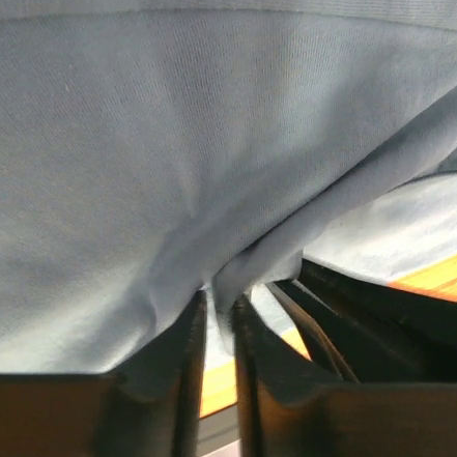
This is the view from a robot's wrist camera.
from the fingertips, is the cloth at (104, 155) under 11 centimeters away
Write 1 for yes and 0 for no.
1
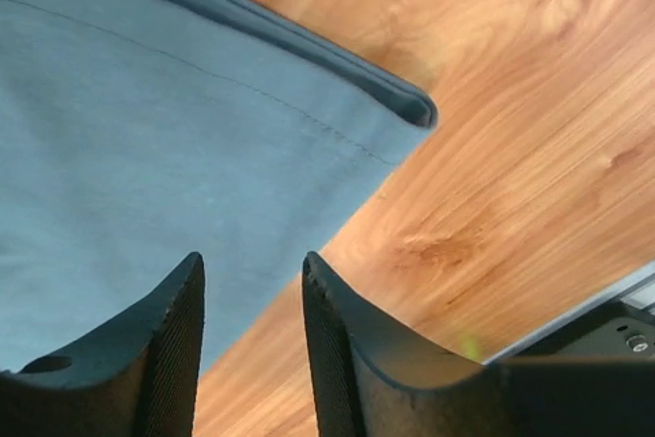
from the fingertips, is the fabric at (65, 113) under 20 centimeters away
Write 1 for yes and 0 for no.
1
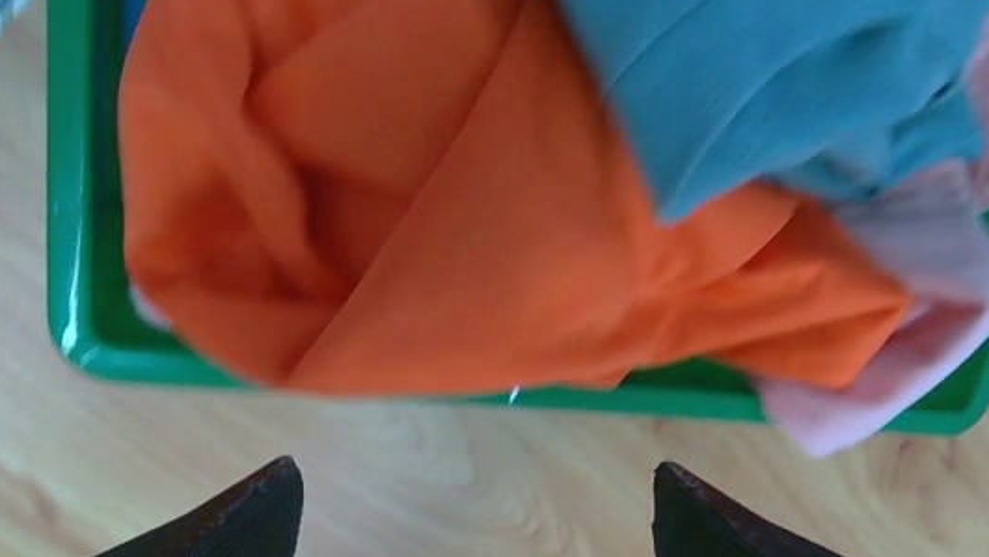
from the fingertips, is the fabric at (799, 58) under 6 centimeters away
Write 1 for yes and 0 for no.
0
